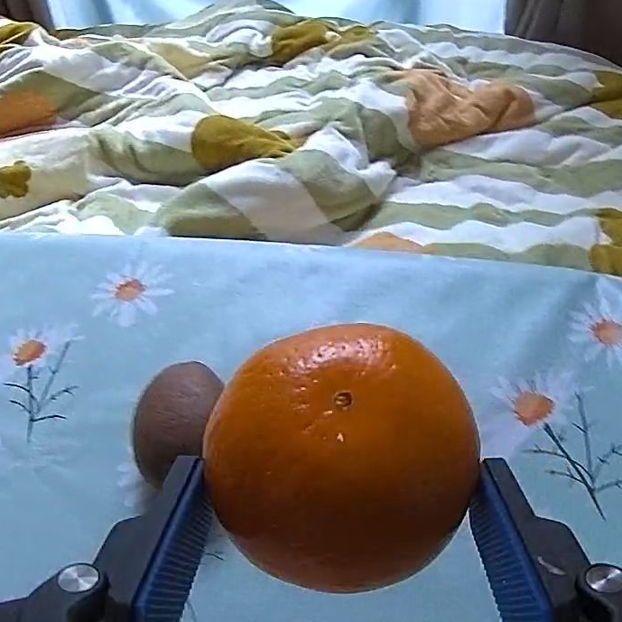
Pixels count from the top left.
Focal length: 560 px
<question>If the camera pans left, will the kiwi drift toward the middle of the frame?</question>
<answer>Yes</answer>
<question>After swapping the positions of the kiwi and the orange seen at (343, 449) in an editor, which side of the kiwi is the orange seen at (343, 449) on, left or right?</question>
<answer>Left</answer>
